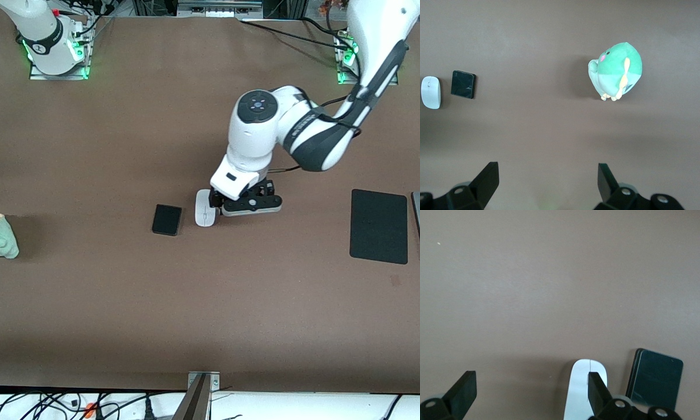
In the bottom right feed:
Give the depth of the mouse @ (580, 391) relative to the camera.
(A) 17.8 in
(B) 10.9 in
B
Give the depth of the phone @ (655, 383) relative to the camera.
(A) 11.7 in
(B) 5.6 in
A
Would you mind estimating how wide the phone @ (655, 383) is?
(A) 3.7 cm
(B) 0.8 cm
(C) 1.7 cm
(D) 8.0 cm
D
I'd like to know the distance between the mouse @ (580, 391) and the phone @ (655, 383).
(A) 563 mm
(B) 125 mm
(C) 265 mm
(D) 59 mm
B
